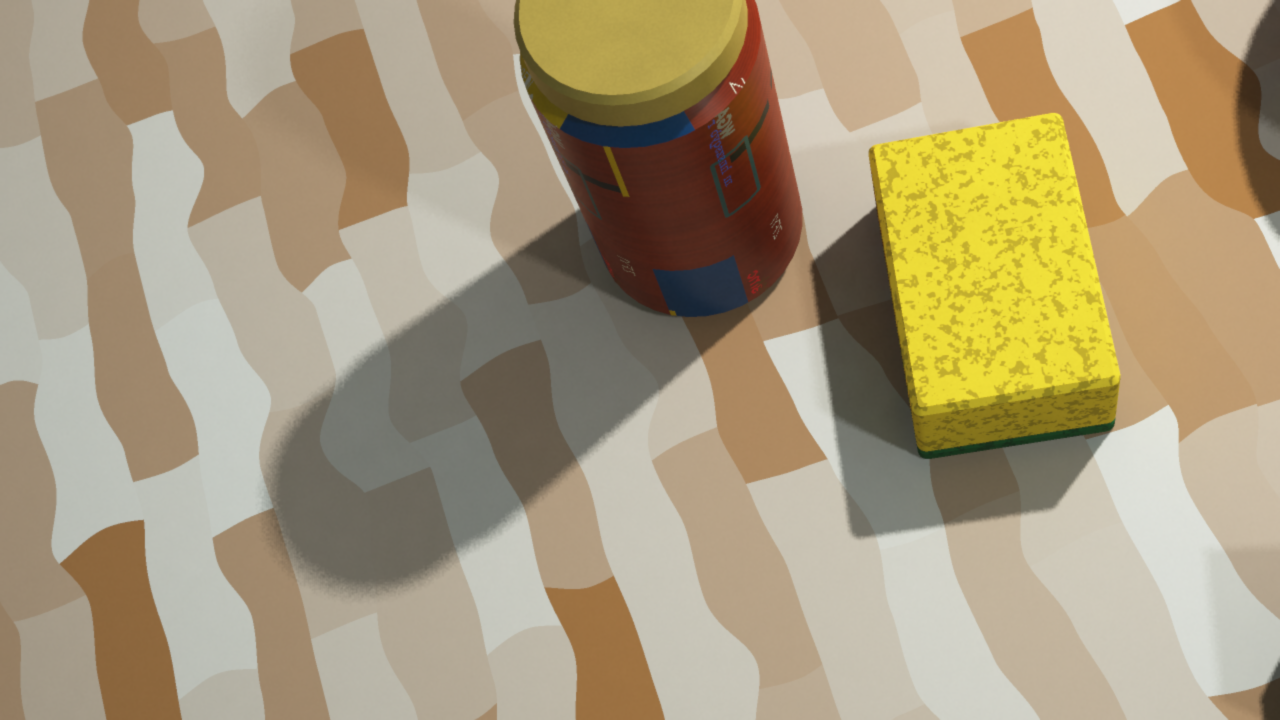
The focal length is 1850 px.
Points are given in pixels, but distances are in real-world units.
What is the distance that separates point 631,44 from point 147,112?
0.875 feet

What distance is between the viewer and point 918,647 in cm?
56.0

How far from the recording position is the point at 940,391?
54.9cm

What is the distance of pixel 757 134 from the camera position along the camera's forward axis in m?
0.538

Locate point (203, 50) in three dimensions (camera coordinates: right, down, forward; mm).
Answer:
(-166, -118, 702)

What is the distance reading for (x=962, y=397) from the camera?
54.7cm

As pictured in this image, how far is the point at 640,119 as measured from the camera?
1.652 feet

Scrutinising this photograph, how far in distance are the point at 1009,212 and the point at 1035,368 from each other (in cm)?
5.3

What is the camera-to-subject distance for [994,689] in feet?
1.805

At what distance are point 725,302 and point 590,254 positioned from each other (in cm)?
5.7

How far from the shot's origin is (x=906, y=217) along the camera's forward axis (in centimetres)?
57.4

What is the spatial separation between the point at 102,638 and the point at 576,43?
262mm

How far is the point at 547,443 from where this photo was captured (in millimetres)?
610

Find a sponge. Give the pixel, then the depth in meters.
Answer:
[994,287], 0.559 meters

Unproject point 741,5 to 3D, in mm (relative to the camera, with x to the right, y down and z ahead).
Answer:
(28, -96, 502)

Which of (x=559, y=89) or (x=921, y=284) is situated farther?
(x=921, y=284)

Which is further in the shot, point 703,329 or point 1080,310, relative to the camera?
point 703,329

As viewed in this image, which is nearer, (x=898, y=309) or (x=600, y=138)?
(x=600, y=138)
